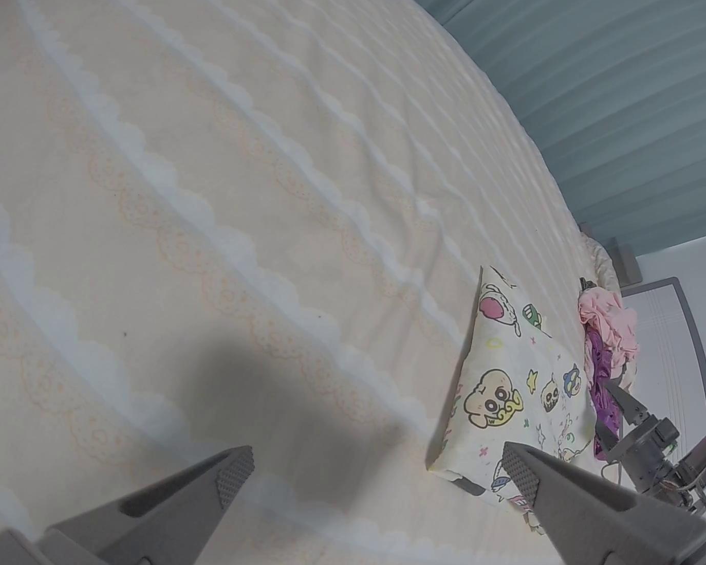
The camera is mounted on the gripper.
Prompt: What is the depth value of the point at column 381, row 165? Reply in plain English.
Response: Looks like 21 centimetres.

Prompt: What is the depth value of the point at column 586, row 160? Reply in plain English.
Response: Looks like 102 centimetres.

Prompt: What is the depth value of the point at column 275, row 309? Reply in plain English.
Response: Looks like 13 centimetres.

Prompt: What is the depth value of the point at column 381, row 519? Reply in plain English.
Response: Looks like 11 centimetres.

